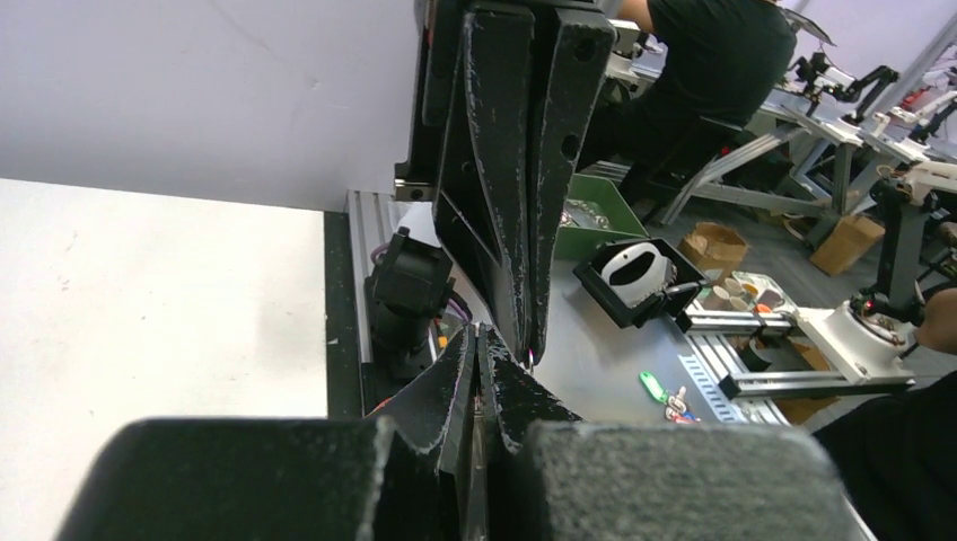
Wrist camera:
[request] width of the black holder located at (669,301) less than 50 centimetres? Yes or no?
[reply] Yes.
[request] Which direction on screen, down or up, brings the black holder located at (669,301) to the green bin located at (593,191)?
[reply] Up.
